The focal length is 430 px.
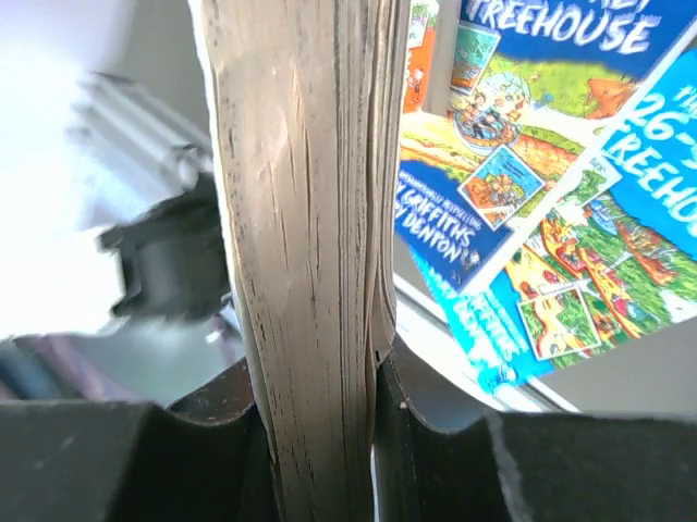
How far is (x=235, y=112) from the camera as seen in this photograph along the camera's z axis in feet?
0.229

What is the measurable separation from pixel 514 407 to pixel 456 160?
7.36 inches

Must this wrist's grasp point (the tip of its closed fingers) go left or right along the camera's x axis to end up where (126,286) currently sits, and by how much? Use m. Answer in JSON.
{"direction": "left", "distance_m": 0.139}

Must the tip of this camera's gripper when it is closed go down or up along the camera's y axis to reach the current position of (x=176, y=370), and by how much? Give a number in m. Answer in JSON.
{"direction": "down", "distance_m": 0.102}

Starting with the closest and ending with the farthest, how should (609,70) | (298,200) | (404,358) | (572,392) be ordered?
1. (298,200)
2. (404,358)
3. (609,70)
4. (572,392)

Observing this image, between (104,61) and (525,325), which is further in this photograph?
(104,61)

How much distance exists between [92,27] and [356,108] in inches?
20.76

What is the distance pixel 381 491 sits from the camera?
3.83 inches

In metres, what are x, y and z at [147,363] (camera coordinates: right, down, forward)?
(-0.243, 0.120, 0.514)

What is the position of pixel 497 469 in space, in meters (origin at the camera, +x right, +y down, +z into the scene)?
(0.012, 0.017, 0.035)

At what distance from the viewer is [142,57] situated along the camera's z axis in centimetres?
45.5

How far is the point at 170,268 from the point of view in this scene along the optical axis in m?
0.280

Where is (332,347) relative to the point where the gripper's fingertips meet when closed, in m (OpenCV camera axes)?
(0.000, -0.003, -0.060)

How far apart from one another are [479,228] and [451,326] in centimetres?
8.0

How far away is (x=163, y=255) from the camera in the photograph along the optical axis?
10.93 inches

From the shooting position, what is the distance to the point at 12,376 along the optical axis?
53.7 centimetres

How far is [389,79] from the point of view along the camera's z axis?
3.14 inches

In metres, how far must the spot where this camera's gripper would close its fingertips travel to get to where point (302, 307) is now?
0.066

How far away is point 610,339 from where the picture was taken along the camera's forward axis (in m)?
0.256

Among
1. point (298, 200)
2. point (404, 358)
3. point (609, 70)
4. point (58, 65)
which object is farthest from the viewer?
point (58, 65)

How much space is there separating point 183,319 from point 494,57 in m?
0.266

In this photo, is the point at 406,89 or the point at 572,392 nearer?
the point at 406,89

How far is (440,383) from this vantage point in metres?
0.088

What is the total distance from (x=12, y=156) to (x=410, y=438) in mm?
596

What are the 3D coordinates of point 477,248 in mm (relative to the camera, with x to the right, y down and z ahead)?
(78, -10, 258)

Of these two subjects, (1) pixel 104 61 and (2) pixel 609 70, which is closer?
(2) pixel 609 70

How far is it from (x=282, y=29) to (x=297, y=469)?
0.086 meters
